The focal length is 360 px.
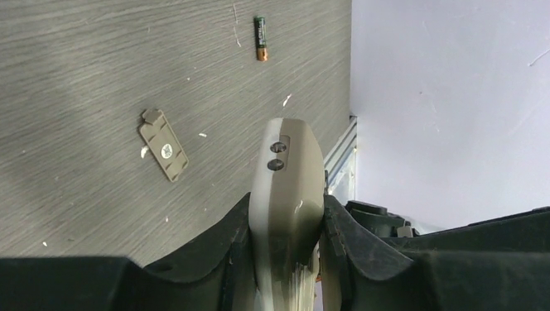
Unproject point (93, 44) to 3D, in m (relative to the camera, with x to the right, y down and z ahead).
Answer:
(-0.104, -0.064, 0.209)

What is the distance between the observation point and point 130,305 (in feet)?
0.122

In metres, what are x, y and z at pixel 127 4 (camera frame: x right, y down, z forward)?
(-0.091, -0.094, 0.225)

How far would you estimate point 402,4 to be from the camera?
0.621 meters

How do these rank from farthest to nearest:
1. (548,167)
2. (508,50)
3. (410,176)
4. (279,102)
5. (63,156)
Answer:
(410,176), (548,167), (508,50), (279,102), (63,156)

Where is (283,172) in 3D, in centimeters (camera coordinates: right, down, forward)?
(0.3, 0.5, 10.7)

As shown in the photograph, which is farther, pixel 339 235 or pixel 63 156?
pixel 63 156

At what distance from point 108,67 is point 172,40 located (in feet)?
0.193

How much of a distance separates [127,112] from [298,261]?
17.6 cm

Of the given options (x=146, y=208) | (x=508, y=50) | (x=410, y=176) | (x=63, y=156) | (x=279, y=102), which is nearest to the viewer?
(x=63, y=156)

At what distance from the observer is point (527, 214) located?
0.577ft

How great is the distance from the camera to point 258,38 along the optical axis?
36.3cm

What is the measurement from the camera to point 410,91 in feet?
2.269

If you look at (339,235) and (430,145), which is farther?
(430,145)

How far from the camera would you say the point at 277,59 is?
413mm

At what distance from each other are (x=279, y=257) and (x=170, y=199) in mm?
203

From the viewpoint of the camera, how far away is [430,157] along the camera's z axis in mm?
741

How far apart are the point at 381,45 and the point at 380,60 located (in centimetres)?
2.8

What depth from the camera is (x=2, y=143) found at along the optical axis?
17.7 cm

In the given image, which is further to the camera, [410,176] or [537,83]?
[410,176]

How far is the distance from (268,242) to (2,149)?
15.2 centimetres

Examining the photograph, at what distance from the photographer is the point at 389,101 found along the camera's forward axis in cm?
72.0

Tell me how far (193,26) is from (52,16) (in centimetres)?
11.0
